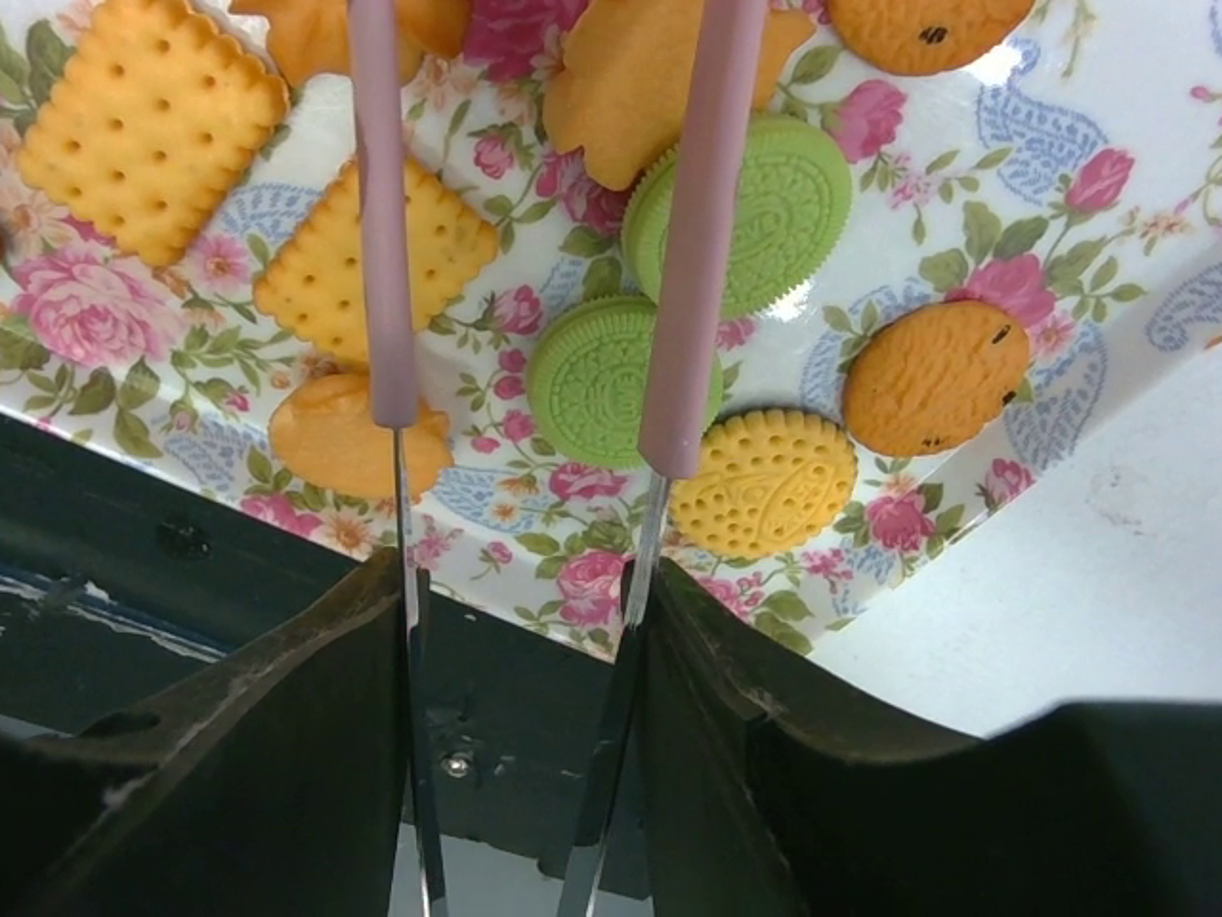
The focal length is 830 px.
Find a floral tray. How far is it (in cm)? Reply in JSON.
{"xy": [1102, 180], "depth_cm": 17.0}
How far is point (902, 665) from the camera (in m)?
0.28
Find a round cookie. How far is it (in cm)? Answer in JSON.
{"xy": [934, 377], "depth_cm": 19.0}
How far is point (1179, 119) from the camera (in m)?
0.16
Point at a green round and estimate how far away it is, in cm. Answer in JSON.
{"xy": [592, 358], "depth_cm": 18.3}
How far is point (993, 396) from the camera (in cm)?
19.5
